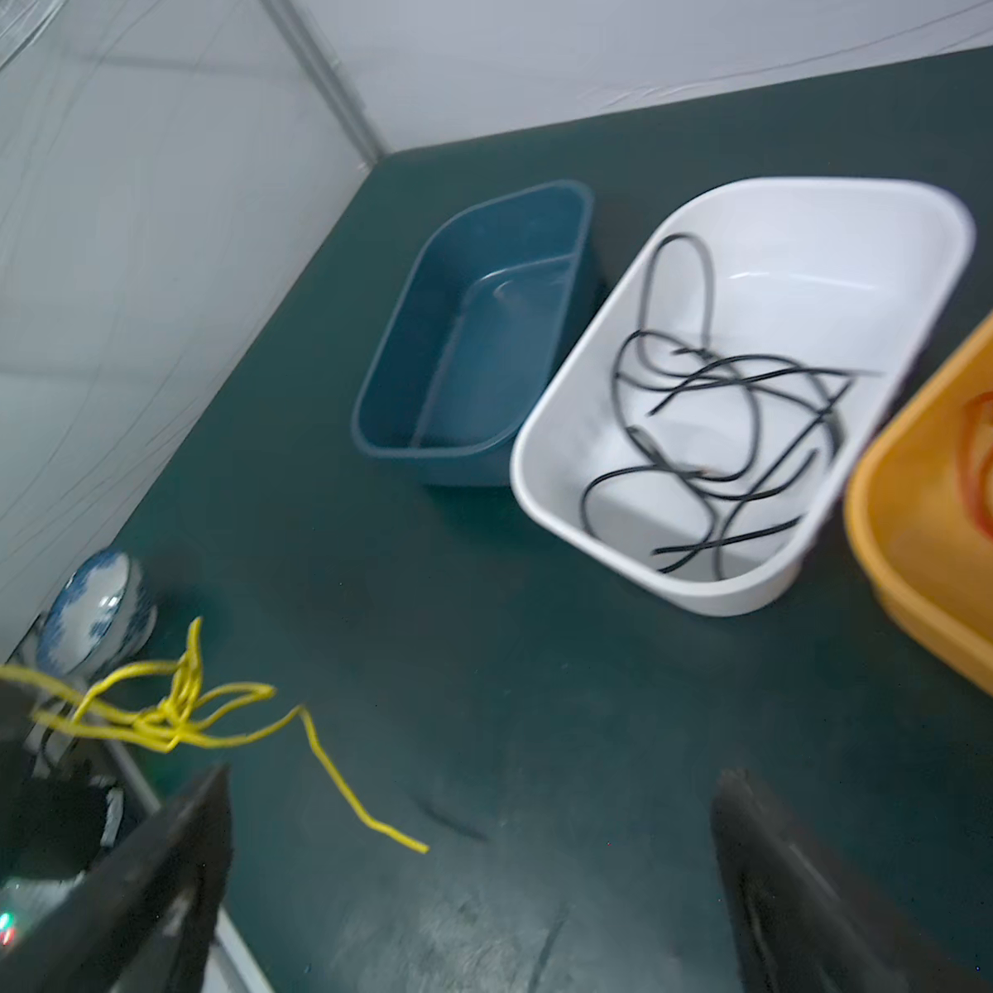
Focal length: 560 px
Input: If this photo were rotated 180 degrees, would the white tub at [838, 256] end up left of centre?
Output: Yes
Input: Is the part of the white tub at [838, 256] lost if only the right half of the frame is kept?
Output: No
